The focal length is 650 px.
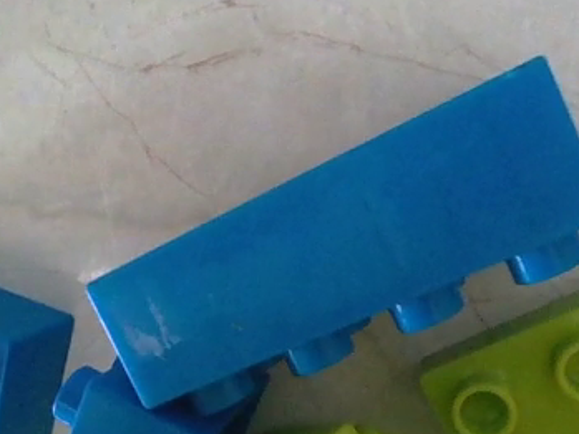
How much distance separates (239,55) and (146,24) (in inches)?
0.70

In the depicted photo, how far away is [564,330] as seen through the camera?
93 millimetres

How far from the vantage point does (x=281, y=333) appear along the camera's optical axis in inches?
3.21

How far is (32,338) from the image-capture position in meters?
0.114

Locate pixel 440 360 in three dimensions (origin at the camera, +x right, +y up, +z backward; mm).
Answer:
(24, -23, -101)

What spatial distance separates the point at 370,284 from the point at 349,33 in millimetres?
48

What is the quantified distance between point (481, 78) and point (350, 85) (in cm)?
2.1

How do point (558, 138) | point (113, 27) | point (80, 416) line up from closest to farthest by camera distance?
1. point (558, 138)
2. point (80, 416)
3. point (113, 27)

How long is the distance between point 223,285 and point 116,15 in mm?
60

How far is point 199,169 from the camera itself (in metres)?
0.116

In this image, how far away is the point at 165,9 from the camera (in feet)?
0.379

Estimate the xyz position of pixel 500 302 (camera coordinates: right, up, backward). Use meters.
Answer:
(0.034, -0.014, -0.104)

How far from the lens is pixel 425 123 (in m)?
0.075

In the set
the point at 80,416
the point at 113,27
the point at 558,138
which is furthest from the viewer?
the point at 113,27

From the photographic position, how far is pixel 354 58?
10.8 cm

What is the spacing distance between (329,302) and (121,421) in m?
0.035

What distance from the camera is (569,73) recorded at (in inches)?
3.91

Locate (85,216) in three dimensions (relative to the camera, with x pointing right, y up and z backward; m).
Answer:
(-0.038, 0.000, -0.123)

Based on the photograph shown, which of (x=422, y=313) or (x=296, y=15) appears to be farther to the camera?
(x=296, y=15)

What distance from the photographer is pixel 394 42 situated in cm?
10.6

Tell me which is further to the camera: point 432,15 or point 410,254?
point 432,15

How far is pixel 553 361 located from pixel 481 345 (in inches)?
0.42
